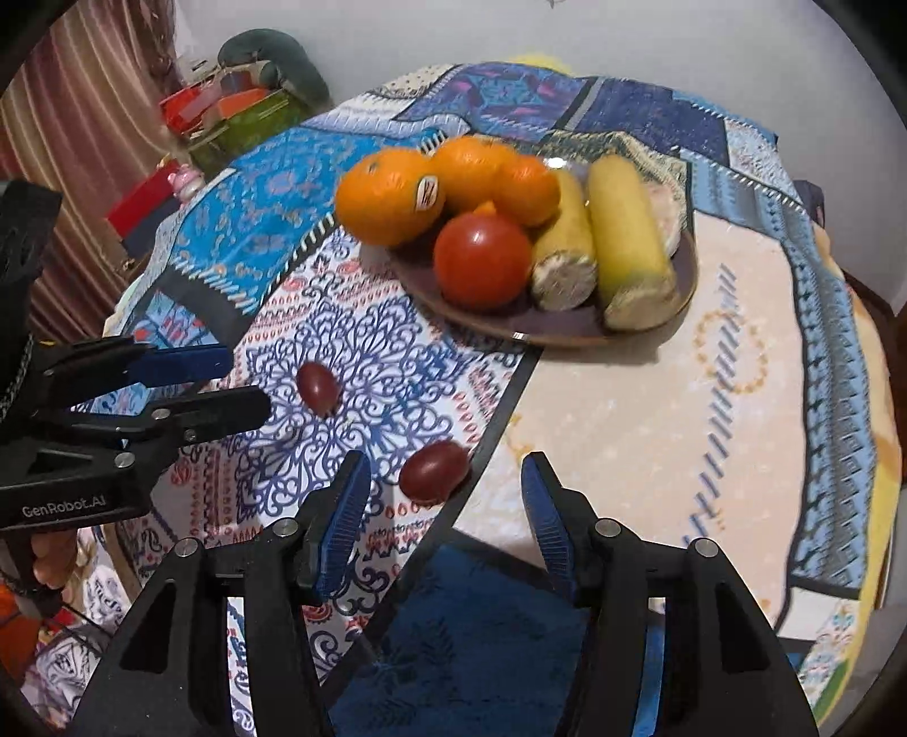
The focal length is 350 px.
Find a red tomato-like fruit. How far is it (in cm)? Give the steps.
Location: (483, 254)
Endpoints: (433, 262), (531, 262)
Apparent size = 531 - 433 = 98 px
Physical size ≈ 4.4 cm
Depth = focal length · physical size / apparent size = 350 · 4.4 / 98 = 15.7 cm
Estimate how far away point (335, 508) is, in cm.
8.4
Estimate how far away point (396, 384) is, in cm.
16.4
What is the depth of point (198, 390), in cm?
17.7
